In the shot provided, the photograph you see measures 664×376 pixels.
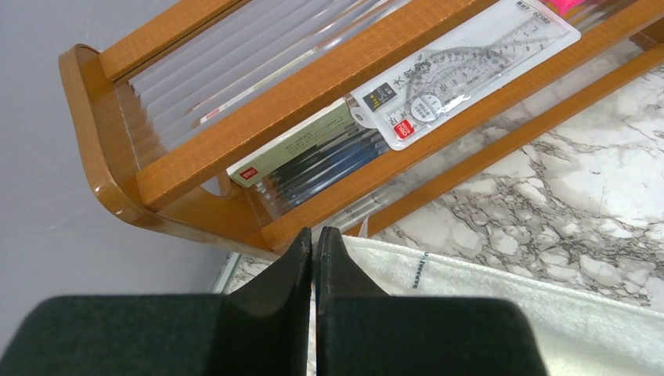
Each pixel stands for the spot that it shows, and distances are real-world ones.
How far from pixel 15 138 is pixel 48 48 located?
6.5cm

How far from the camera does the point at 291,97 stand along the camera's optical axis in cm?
14.7

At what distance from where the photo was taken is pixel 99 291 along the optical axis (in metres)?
0.323

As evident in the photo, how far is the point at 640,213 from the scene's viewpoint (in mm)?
356

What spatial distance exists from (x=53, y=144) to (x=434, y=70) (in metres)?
0.301

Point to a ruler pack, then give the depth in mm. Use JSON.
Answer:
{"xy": [461, 59], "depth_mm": 281}

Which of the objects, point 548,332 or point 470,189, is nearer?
point 548,332

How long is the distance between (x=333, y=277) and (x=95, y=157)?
119 millimetres

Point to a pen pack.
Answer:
(313, 153)

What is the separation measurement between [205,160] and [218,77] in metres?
0.052

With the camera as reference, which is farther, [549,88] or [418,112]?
[549,88]

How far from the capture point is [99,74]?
171mm

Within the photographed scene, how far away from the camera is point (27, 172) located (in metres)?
0.238

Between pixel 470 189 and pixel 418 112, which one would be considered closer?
pixel 418 112

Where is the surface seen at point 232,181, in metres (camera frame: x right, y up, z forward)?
(-0.084, 0.009, 0.279)

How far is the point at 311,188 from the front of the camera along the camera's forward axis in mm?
286

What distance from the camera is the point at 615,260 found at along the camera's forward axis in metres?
0.348

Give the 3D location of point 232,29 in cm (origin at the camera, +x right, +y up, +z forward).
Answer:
(-5.5, 8.7, 17.9)

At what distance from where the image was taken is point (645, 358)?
0.192 meters
